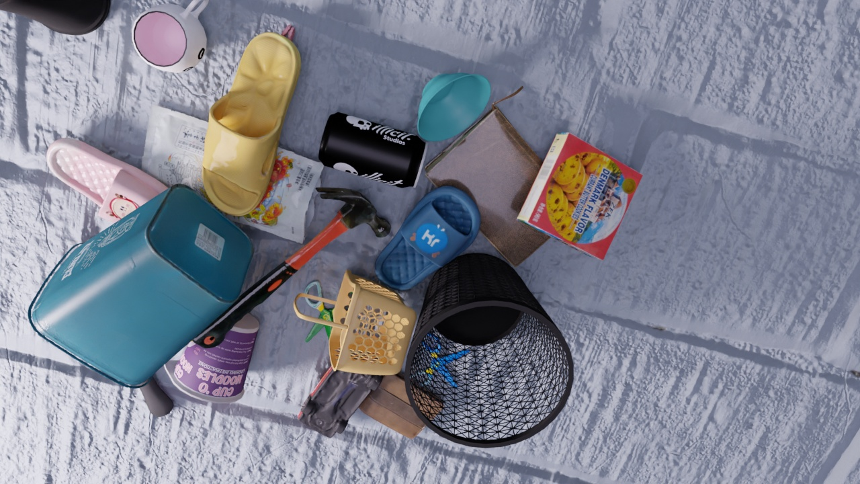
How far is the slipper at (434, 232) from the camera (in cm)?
94.3
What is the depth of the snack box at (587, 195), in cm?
91.1
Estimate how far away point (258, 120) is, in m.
0.815
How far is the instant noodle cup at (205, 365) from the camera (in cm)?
99.7
